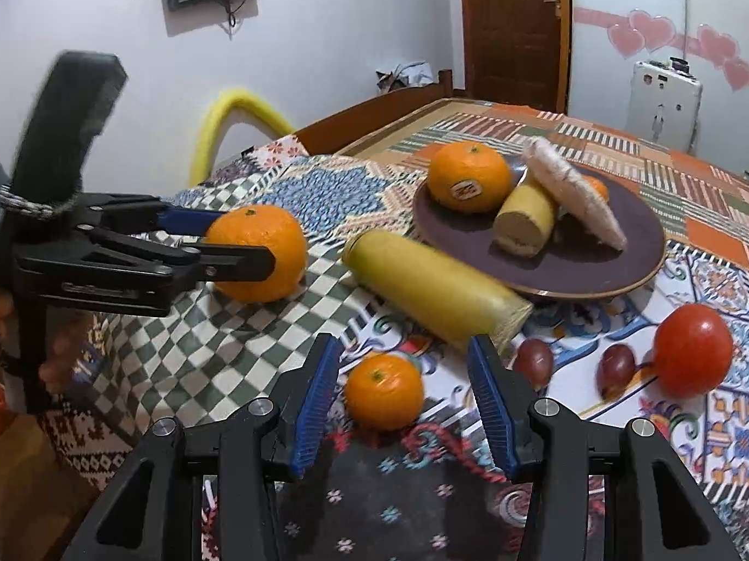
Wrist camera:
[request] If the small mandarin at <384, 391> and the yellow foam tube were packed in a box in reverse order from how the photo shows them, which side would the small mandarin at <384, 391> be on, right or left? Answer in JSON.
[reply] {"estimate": "left"}
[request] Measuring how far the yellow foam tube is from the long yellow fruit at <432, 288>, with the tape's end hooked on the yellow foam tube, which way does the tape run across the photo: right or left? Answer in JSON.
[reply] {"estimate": "right"}
